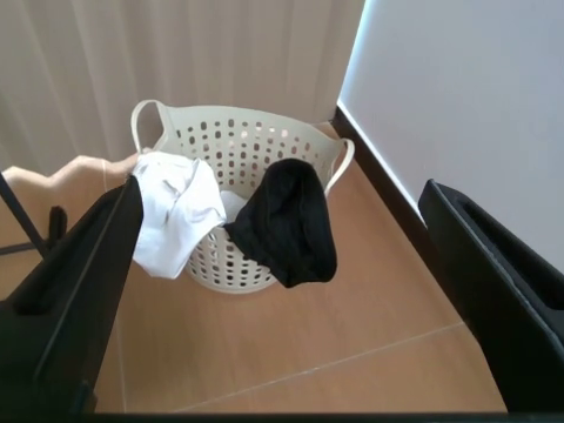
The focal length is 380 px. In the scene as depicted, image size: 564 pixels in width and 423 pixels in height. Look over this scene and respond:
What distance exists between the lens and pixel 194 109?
0.915m

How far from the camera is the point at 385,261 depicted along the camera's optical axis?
43.23 inches

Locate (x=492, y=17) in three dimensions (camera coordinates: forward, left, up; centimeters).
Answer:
(79.5, -42.5, 39.3)

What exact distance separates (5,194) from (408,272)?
3.255 feet

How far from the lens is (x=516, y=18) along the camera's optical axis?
753 millimetres

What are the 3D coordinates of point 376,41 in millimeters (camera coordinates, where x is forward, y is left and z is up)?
(1149, -279, 503)

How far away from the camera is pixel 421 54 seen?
0.996 m

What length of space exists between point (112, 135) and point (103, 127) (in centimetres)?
4.0

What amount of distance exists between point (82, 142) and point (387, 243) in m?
0.980

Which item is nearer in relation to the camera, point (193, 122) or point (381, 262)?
point (193, 122)

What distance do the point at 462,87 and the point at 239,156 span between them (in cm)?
56.5

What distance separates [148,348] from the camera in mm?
858

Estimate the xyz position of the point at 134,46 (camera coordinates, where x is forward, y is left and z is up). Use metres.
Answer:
(0.979, 0.391, 0.438)

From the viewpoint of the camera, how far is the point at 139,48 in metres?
0.982

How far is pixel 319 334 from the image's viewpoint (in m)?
0.933

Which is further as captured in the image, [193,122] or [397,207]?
[397,207]

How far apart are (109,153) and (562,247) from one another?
118.0cm

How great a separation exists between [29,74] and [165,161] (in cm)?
53.3

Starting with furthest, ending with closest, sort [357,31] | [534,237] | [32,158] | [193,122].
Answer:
1. [357,31]
2. [32,158]
3. [193,122]
4. [534,237]

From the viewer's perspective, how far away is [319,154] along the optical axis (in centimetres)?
91.7

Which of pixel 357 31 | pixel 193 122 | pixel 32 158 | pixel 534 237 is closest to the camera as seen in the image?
pixel 534 237

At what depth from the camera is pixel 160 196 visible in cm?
71.9

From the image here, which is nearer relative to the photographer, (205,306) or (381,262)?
(205,306)
